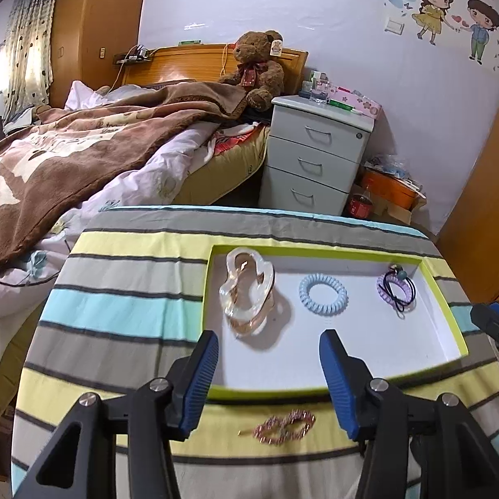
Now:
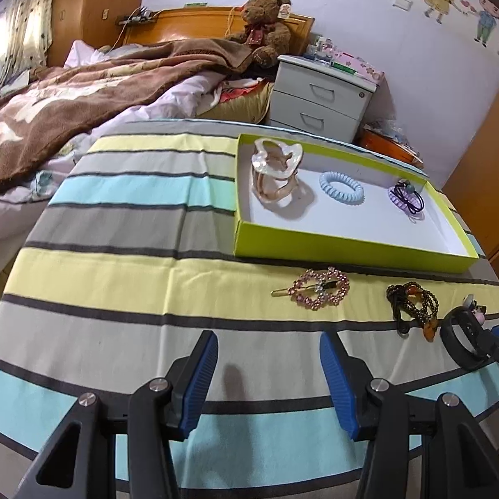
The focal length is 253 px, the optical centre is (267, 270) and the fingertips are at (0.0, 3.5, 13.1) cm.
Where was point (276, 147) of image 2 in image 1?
[251, 259]
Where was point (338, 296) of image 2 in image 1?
[301, 432]
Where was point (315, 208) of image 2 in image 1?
[290, 330]
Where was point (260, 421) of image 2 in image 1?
out of view
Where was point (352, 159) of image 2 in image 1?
[336, 254]
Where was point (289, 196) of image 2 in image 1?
[264, 321]
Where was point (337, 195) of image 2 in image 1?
[316, 309]
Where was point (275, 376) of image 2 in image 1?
out of view
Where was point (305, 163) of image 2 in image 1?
[285, 267]
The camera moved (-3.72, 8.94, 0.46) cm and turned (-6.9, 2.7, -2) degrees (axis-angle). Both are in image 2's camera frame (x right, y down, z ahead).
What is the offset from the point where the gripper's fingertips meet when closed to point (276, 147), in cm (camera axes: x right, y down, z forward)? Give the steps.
Match in image 1: (251, 259)
Lens distortion: too large to triangulate
Depth by eye ≈ 24.4 cm
Right of the camera ≈ 1.0 cm
Down from the camera ≈ -13.0 cm
From the fingertips = (right, down, depth) − fingertips = (1.0, -13.0, 24.4) − (0.0, 3.5, 13.1) = (1.0, -16.5, 11.3) cm
Would closing now pinch that exact spot? no
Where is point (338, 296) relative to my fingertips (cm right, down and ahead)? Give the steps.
Match in image 1: (301, 432)
Lens distortion: too large to triangulate
Depth by eye ≈ 18.2 cm
Right of the camera = (x − centre x) × depth ÷ focal length = (338 − 267) × 18.2 ÷ 253 = 5.1 cm
Down from the camera = (y − centre y) × depth ÷ focal length = (296 − 270) × 18.2 ÷ 253 = 1.9 cm
From the fingertips = (right, down, depth) − fingertips = (5.1, 1.9, 18.2) − (0.0, 3.5, 13.1) = (5.1, -1.6, 5.1) cm
Would closing now pinch that exact spot? no
